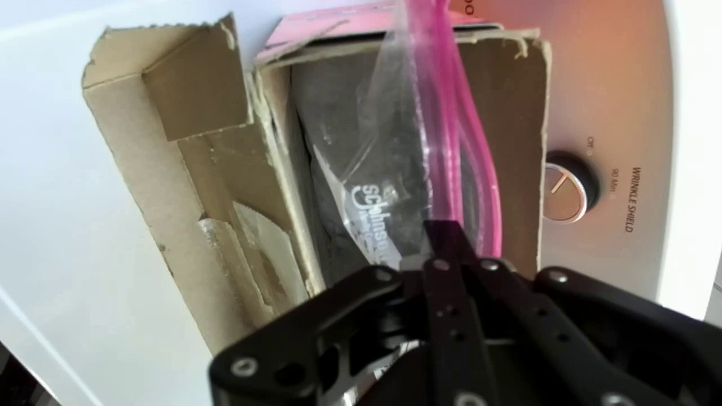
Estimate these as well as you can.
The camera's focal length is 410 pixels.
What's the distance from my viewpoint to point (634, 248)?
28.2 centimeters.
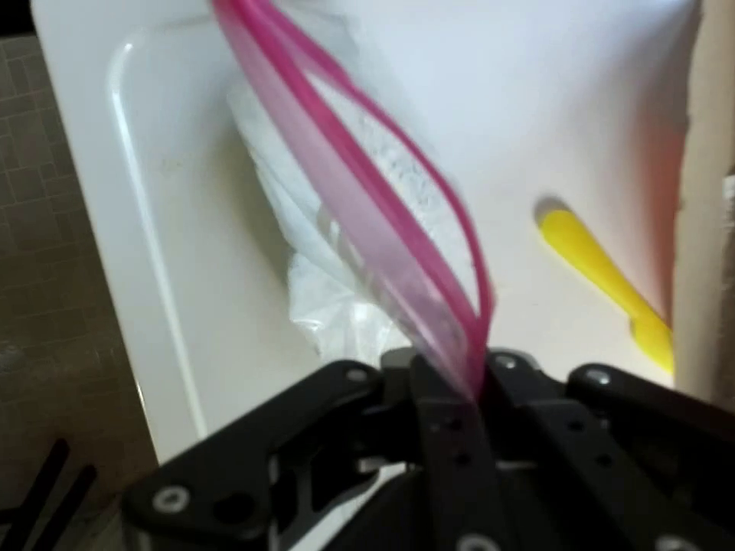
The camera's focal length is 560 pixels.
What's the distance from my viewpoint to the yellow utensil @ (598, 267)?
36.2 centimeters.
